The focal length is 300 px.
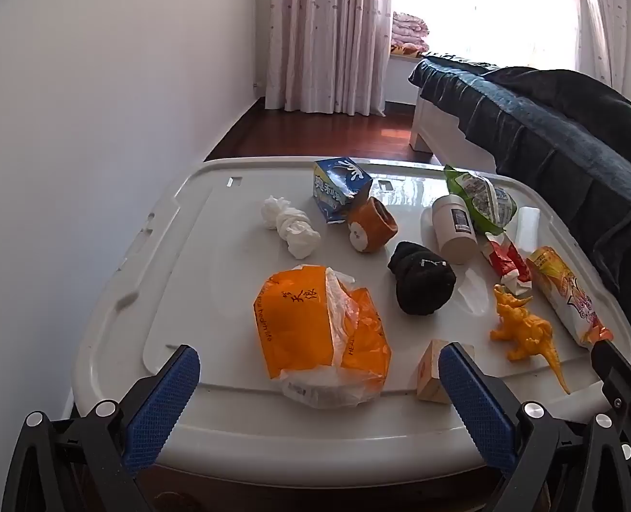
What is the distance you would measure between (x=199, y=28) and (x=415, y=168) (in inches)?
38.00

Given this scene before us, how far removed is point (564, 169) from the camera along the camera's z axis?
37.5 centimetres

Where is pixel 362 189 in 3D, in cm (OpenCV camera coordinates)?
(5.3, -7.5, 32.4)

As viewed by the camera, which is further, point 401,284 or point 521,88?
point 521,88

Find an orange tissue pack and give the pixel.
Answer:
(313, 325)

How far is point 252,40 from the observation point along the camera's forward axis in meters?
1.445

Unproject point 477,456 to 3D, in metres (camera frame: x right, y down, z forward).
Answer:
(0.120, 0.148, 0.158)

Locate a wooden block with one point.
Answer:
[431, 378]

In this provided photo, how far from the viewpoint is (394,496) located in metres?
0.361

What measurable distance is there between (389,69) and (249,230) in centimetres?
193.4

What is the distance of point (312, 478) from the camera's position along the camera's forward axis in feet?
0.512

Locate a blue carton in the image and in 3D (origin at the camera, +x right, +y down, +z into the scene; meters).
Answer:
(340, 188), at (0.027, -0.075, 0.318)

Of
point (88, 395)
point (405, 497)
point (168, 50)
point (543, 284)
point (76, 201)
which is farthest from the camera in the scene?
point (168, 50)

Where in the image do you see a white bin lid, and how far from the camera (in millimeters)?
(231, 416), 184 millimeters

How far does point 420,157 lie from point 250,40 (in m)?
1.230

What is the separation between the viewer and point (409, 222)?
36.2cm

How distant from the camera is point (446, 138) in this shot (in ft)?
3.264

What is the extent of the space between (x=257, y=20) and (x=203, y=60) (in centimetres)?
91.0

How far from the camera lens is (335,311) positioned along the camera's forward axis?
19.8 centimetres

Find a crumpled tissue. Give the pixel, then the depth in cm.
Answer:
[291, 229], 30.3 cm

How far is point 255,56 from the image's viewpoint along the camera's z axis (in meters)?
1.581

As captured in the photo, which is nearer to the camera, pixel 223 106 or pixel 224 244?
pixel 224 244
